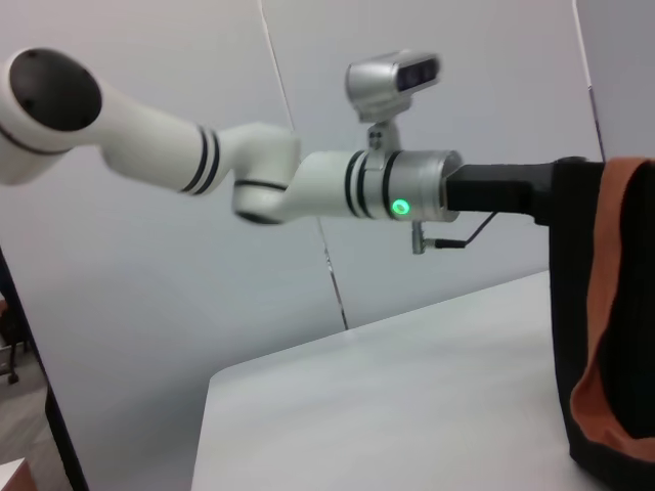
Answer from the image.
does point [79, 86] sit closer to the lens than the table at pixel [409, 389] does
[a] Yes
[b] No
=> a
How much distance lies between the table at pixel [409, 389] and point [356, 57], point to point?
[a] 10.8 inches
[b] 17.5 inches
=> b
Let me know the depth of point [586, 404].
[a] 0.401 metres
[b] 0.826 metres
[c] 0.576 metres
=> a
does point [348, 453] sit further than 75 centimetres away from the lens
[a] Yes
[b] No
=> b
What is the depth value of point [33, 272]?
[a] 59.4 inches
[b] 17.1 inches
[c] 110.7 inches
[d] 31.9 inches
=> d
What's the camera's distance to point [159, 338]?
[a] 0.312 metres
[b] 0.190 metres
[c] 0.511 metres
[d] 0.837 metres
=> d
